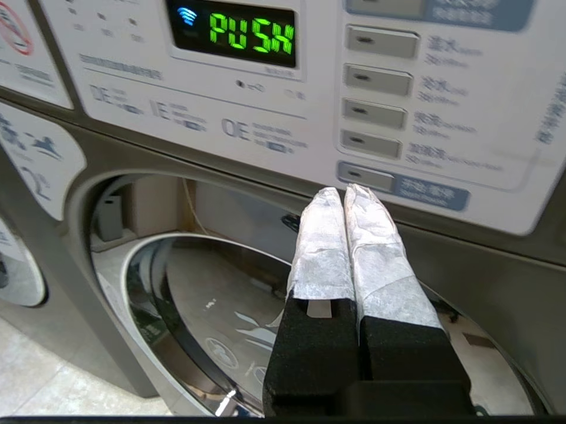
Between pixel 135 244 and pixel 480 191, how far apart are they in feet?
1.183

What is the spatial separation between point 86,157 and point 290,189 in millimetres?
199

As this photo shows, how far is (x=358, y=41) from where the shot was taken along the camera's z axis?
0.549 feet

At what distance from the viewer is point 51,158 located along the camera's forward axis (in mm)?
371

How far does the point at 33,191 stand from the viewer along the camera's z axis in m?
0.456

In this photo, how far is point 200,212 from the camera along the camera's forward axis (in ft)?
1.080

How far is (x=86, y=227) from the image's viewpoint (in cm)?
45.5

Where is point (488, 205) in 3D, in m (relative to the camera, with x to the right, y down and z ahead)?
(0.103, -0.003, 0.182)

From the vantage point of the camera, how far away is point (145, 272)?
1.590 ft

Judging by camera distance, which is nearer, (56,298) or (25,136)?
(25,136)

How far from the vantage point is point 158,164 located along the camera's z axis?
28.6 cm

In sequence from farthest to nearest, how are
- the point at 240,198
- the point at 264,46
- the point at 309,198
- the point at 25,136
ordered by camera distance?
the point at 25,136 → the point at 240,198 → the point at 309,198 → the point at 264,46

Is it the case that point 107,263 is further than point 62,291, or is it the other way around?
point 62,291

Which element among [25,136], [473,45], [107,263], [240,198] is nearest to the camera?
[473,45]

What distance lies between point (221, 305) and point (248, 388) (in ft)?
0.600

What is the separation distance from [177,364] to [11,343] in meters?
0.837

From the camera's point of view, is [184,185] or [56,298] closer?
[184,185]

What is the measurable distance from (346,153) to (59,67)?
0.213 meters

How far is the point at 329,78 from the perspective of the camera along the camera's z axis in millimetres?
183

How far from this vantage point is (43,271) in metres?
0.658

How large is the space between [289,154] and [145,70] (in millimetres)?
100

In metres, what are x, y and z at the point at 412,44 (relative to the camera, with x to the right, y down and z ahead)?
(0.055, -0.072, 0.158)

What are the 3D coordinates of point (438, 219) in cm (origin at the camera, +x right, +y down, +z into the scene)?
(8.5, 0.4, 20.1)
